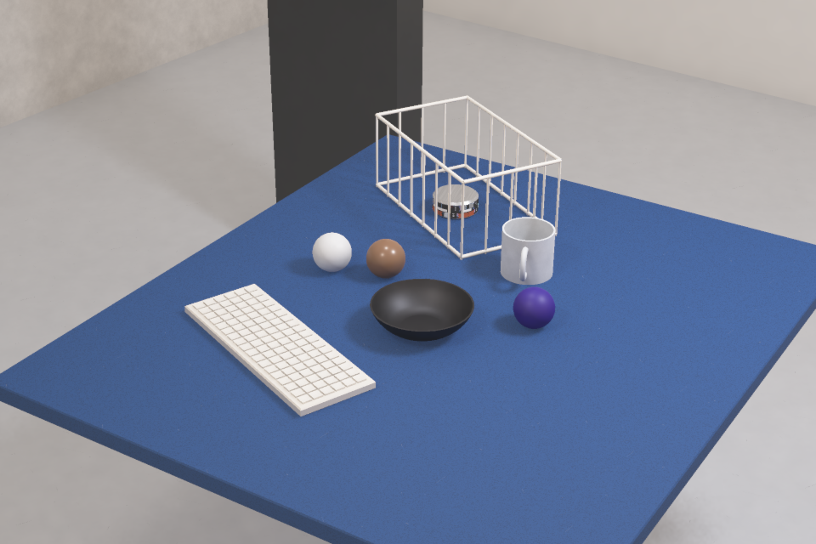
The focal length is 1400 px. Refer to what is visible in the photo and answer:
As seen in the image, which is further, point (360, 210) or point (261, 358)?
point (360, 210)

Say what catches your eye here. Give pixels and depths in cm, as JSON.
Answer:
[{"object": "mug", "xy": [527, 251], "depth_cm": 230.0}]

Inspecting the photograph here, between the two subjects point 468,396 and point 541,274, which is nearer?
point 468,396

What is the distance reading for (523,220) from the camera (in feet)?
7.814

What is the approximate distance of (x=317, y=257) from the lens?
2.349 meters

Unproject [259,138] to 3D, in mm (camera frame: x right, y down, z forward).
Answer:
(-501, -452, 4713)

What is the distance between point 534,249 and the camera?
2312 mm

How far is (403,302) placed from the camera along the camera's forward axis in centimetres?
225.9

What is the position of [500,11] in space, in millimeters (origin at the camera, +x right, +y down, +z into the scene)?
(374, -1056, 5656)

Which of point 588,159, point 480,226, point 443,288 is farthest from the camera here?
point 588,159

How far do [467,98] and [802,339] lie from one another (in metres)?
1.391

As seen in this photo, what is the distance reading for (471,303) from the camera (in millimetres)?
2207

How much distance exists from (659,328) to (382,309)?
0.441 metres

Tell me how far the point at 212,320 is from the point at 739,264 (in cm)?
91.0

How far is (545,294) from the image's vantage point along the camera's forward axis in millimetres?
2192

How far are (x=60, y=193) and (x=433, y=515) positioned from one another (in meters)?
2.810

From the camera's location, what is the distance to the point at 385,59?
347.5 cm

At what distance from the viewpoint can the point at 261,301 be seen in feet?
7.410
